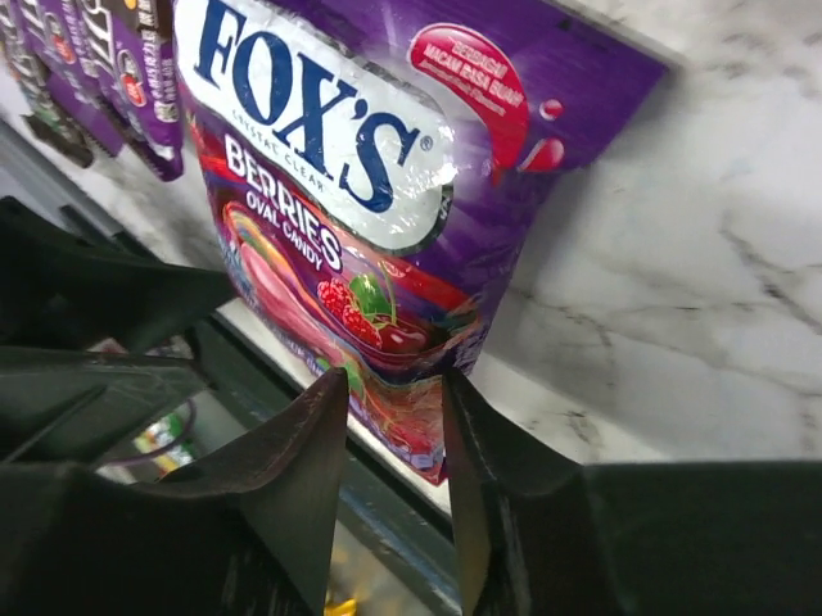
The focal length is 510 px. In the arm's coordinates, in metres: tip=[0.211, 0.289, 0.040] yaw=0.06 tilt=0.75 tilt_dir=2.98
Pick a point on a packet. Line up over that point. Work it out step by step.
Packet: at (387, 144)
Spot straight below the gripper: (393, 377)
Error right in the image ≈ 0.005 m
Error up in the image ≈ 0.074 m
Image right, in the arm's axes = (cos(yaw), sin(yaw)) = (cos(0.06), sin(0.06)) = (0.998, 0.060)
Image up, in the arm's axes = (-sin(yaw), cos(yaw)) = (-0.060, 0.998)
Move = error right × image right + error up × image up = 0.005 × (0.998, 0.060) + 0.074 × (-0.060, 0.998) = (0.001, 0.074) m
Goal = tip + move = (0.211, 0.289) + (0.001, 0.074) = (0.212, 0.363) m
Length of the move = √(0.001² + 0.074²) = 0.074 m
Lined up before moving (within 0.02 m)? 0.074 ≥ 0.02, so no
